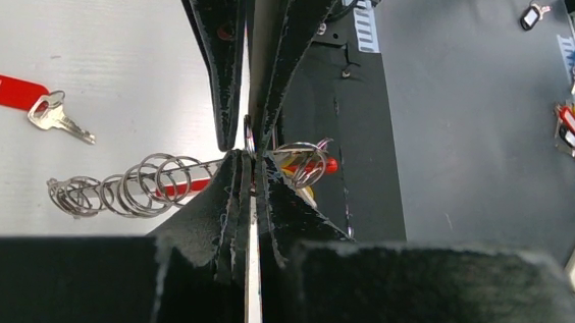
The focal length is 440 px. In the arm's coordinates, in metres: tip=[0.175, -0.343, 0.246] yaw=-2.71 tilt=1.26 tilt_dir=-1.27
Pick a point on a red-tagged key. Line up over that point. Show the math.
Red-tagged key: pixel (5, 91)
Spot straight below the gripper: (142, 221)
Error right in the picture ≈ -0.112 m
Error up in the picture ≈ 0.089 m
Picture right, in the arm's axes = (cos(yaw), sin(yaw)) = (cos(-2.71), sin(-2.71)) = (-0.908, -0.418)
Picture up, in the arm's axes = (-sin(yaw), cos(yaw)) = (0.418, -0.908)
Move = error right × picture right + error up × picture up = -0.112 × (-0.908, -0.418) + 0.089 × (0.418, -0.908) = (0.139, -0.034) m
Target = tip + move = (0.175, -0.343) + (0.139, -0.034) = (0.314, -0.377) m
Distance to move = √(0.139² + (-0.034)²) = 0.143 m
Lined up to begin with (within 0.02 m)? 0.143 ≥ 0.02, so no
